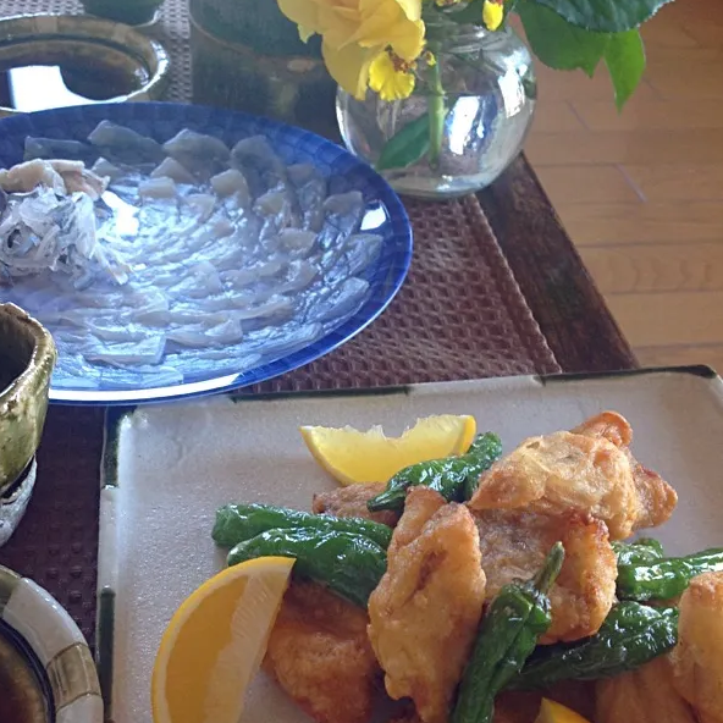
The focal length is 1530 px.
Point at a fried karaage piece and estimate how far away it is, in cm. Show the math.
Position in the image: (429, 611)
Endpoints: (419, 713), (448, 503)
Size in the image = sqrt((448 - 419)^2 + (713 - 503)^2) = 212 px
Real size: about 4.7 cm
Distance from the camera = focal length * real size / size in the image = 1530 * 4.7 / 212 = 33.9 cm
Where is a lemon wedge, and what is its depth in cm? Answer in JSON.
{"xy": [213, 663], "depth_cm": 35.6}
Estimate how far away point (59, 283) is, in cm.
46.9
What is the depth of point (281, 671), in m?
0.36
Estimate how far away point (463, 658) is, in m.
0.34
